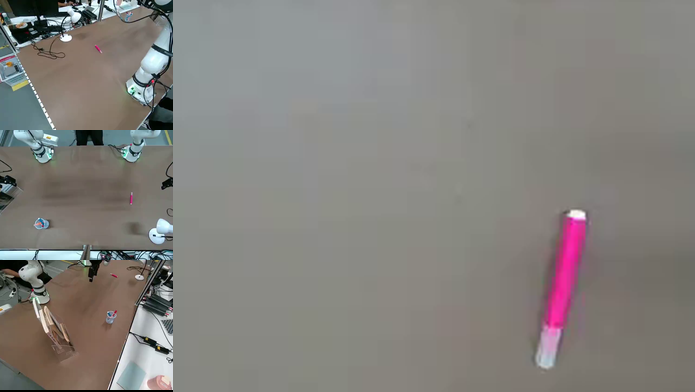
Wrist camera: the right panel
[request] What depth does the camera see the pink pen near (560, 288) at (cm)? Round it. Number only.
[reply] 57
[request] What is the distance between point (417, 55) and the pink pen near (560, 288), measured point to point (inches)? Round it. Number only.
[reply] 9
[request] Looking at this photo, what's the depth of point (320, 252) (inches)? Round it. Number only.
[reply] 24
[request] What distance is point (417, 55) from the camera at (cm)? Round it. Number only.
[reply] 57
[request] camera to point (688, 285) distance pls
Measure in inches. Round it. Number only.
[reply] 23
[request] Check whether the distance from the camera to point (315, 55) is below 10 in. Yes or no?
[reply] No
